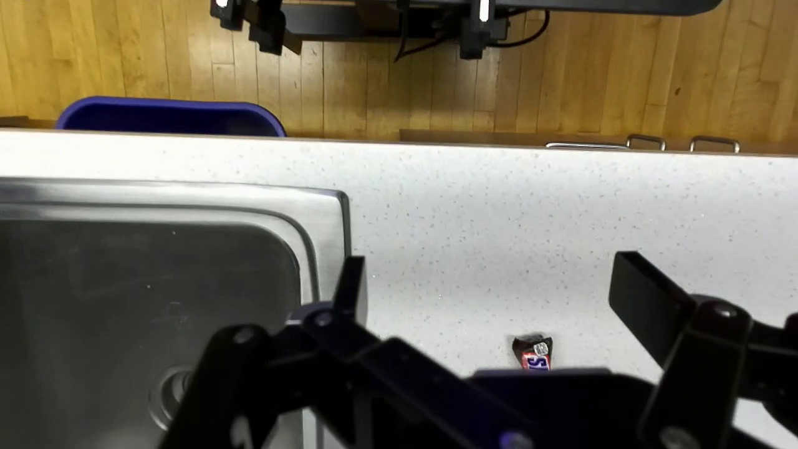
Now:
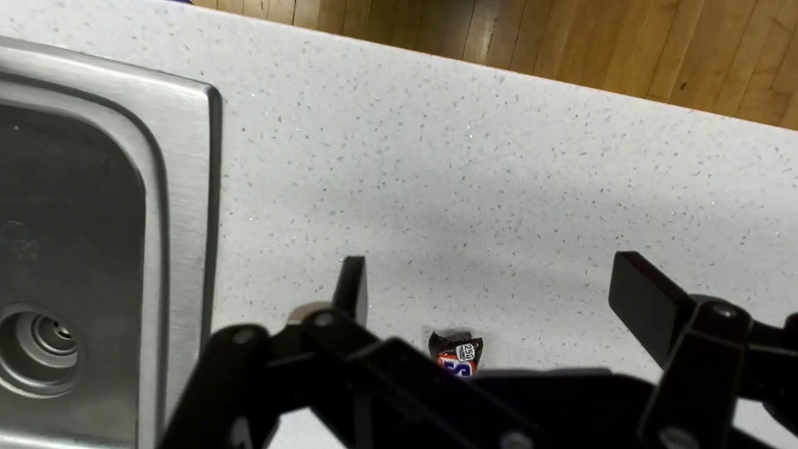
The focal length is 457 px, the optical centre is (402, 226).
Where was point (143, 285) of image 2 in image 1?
hidden
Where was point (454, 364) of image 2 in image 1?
[534, 358]
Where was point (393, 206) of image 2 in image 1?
[472, 252]
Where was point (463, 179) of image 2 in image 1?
[519, 226]
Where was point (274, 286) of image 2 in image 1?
[393, 321]
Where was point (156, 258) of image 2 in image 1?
hidden
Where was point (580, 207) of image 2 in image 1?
[606, 233]
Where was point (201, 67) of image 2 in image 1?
[333, 180]
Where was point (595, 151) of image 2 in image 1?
[610, 192]
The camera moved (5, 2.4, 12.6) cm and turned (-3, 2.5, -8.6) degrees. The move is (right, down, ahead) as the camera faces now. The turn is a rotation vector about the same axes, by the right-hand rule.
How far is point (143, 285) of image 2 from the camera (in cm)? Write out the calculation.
Match in image 1: hidden, so can't triangulate
Depth by eye: about 32.0 cm
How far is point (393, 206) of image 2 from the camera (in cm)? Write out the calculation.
Match in image 1: (472, 252)
Lens distortion: small
Without the rotation = (472, 252) rotated by (3, -2.5, 8.6) degrees = (449, 237)
Parallax in x = 449 - 393 = 56 px
Pixels from centre = 449 - 402 = 47 px
Depth = (focal length * move right - pixels from centre * move ahead) / parallax = (457 * 5 - 47 * 12.6) / 56 = (2285 - 592.2) / 56 = 1692.8 / 56 = 30.2 cm
